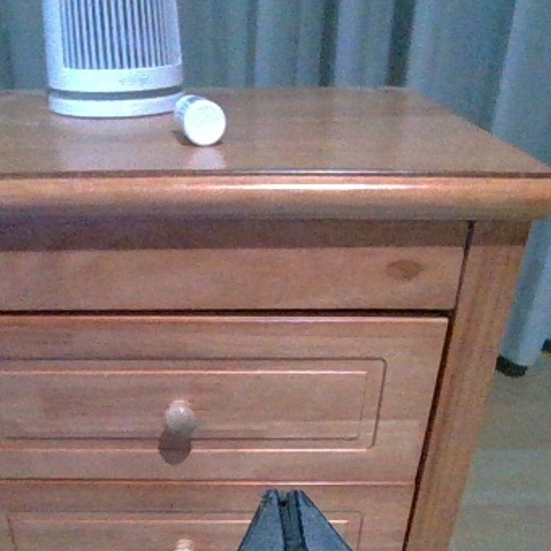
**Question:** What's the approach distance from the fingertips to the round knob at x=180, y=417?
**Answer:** 31 cm

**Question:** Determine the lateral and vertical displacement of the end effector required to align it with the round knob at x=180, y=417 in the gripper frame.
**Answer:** left: 4 cm, then down: 20 cm

